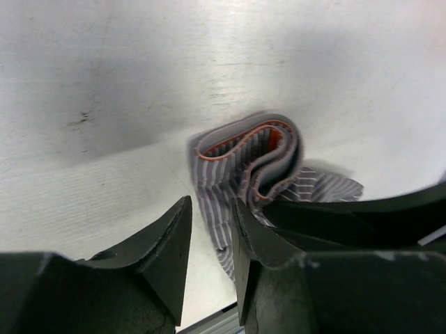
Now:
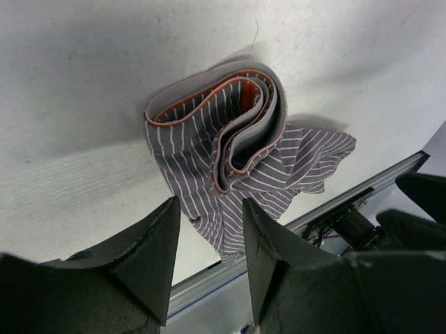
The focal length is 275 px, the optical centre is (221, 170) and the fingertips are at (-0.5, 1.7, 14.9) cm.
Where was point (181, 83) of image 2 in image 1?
[223, 128]
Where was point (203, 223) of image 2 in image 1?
[229, 254]
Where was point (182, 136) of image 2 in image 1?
[222, 170]
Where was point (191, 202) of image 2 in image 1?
[221, 232]
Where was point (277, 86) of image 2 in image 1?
[297, 134]
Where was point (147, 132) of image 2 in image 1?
[195, 165]
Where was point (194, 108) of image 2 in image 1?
[232, 148]
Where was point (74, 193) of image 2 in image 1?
[128, 216]
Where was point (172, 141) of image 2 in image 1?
[214, 173]
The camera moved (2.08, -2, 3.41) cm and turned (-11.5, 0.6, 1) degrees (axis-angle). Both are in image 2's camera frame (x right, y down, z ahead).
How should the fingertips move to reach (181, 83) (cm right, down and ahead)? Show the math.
Same point in image 1: (223, 128)
Lens distortion: small
Without the rotation = (223, 128) rotated by (11.5, -0.6, -1) degrees = (219, 69)
Disparity in x = 219 - 181 = 38 px
Pixels from centre = 219 - 221 = -2 px
Depth = (focal length * move right - pixels from centre * move ahead) / disparity = (275 * 2.08 - (-2) * 3.41) / 38 = (572 - (-6.82)) / 38 = 578.82 / 38 = 15.2 cm
Right of the camera = (x - centre x) * depth / focal length = (181 - 221) * 15.2 / 275 = -2.2 cm
Down from the camera = (y - centre y) * depth / focal length = (83 - 170) * 15.2 / 275 = -4.8 cm
Offset = (right, down, depth) - fingertips = (-2.2, -4.8, 15.2) - (-0.5, 1.7, 14.9) = (-1.7, -6.5, 0.3) cm
Would closing now pinch that exact spot? no
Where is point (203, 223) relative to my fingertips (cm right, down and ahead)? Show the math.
Same point in image 1: (229, 254)
Lens distortion: small
Without the rotation = (229, 254) rotated by (11.5, -0.6, -1) degrees = (227, 196)
Disparity in y = 196 - 223 = -27 px
Pixels from centre = 196 - 170 = 26 px
Depth = (focal length * move down - pixels from centre * move ahead) / disparity = (275 * (-2) - 26 * 3.41) / (-27) = (-550 - 88.66) / (-27) = -638.66 / (-27) = 23.7 cm
Right of the camera = (x - centre x) * depth / focal length = (203 - 221) * 23.7 / 275 = -1.6 cm
Down from the camera = (y - centre y) * depth / focal length = (223 - 170) * 23.7 / 275 = 4.6 cm
Offset = (right, down, depth) - fingertips = (-1.6, 4.6, 23.7) - (-0.5, 1.7, 14.9) = (-1.1, 2.9, 8.8) cm
Would closing now pinch that exact spot? no
